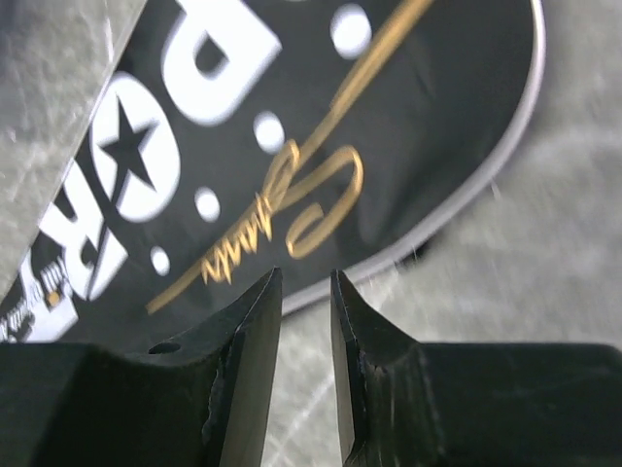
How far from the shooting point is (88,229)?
0.35 meters

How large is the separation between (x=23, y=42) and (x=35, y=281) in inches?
9.31

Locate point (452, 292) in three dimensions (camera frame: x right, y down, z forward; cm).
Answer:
(8.1, 3.7, 23.0)

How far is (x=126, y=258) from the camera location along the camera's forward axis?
0.34m

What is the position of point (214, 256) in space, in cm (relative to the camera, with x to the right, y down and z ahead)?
(-7.8, 1.9, 28.6)

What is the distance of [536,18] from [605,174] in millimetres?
83

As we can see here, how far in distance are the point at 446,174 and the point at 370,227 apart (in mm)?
49

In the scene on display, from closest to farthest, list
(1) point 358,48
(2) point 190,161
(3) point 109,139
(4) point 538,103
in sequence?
(4) point 538,103 < (1) point 358,48 < (2) point 190,161 < (3) point 109,139

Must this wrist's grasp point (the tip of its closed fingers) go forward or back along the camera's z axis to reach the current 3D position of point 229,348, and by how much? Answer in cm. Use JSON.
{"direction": "back", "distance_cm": 7.3}

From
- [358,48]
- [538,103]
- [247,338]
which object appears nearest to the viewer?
[247,338]

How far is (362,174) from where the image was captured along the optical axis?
0.22 meters

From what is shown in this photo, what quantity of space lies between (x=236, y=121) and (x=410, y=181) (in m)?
0.13

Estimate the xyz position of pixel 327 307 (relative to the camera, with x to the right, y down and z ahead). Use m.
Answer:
(0.006, 0.053, 0.266)

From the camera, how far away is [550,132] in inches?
7.62

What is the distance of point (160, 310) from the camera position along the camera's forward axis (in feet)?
1.07

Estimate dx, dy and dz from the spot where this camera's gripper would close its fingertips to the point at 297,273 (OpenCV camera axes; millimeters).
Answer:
(-8, 8, 95)

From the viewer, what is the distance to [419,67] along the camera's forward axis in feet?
0.64

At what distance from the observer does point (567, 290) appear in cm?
20.4

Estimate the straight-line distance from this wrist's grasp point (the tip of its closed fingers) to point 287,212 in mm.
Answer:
105

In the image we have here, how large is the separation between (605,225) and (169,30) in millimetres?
302

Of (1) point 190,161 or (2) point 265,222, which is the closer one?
(2) point 265,222

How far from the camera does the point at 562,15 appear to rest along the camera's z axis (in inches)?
7.11

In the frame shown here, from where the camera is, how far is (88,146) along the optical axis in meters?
0.33

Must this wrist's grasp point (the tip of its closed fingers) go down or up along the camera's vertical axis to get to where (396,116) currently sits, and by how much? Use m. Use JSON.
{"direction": "up", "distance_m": 0.080}

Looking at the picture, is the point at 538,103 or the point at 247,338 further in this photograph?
the point at 538,103

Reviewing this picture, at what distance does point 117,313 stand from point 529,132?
14.32 inches

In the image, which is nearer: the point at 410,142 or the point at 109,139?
the point at 410,142
